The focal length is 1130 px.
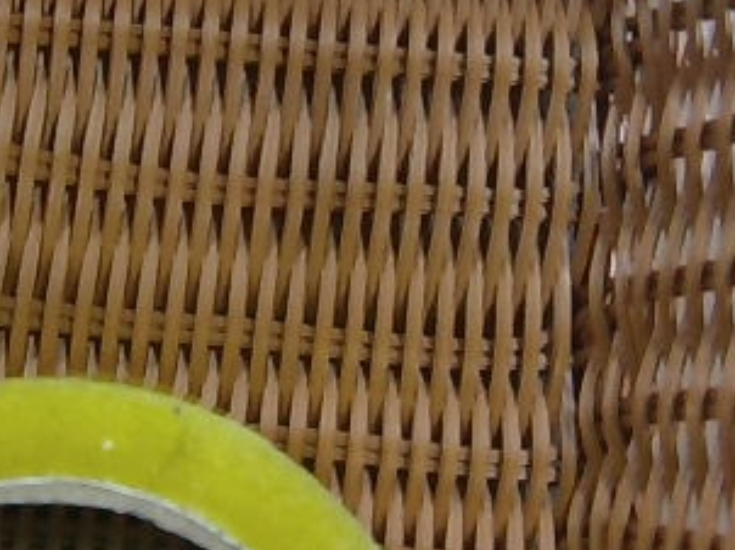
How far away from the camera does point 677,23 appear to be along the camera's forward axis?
200mm

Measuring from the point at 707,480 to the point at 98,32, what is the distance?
123mm

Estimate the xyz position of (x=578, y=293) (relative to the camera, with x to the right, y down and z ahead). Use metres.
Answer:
(0.037, 0.003, 0.208)

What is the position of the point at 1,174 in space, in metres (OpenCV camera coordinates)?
(-0.063, -0.017, 0.189)

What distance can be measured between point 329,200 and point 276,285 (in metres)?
0.018

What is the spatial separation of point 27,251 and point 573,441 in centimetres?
9.9

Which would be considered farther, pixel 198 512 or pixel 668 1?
pixel 668 1

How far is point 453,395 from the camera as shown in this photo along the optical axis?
202mm

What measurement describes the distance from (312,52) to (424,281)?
1.79 inches

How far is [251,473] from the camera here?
0.151m

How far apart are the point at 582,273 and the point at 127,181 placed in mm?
82

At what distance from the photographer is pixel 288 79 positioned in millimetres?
200

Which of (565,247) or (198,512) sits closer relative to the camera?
(198,512)

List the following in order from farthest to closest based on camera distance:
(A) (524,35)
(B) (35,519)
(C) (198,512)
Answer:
(A) (524,35), (B) (35,519), (C) (198,512)

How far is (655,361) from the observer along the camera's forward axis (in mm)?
195

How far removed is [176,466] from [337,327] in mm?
59

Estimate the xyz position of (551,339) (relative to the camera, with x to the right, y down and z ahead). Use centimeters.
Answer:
(3.2, 1.1, 20.5)

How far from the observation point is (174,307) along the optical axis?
193 mm

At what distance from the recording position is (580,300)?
208 millimetres

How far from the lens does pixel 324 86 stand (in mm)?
201

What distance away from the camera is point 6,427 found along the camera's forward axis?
14.5cm

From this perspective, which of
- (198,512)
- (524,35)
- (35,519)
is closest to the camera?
(198,512)
